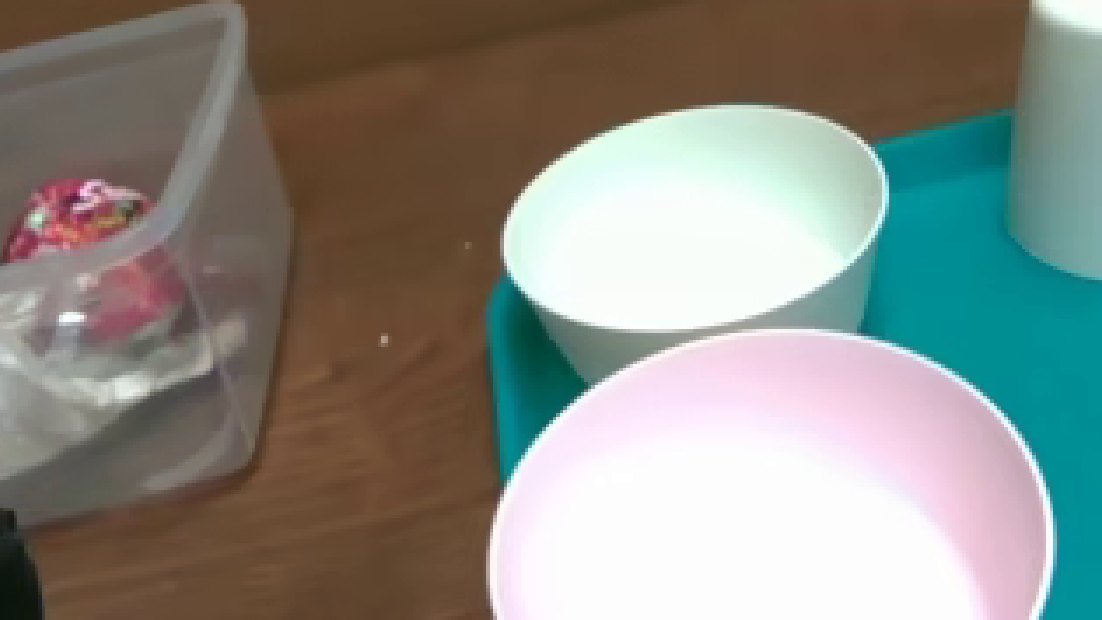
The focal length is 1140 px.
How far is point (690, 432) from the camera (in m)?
0.291
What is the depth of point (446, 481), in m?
0.343
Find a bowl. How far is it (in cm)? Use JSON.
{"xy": [774, 516], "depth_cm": 28.5}
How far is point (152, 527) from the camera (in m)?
0.353
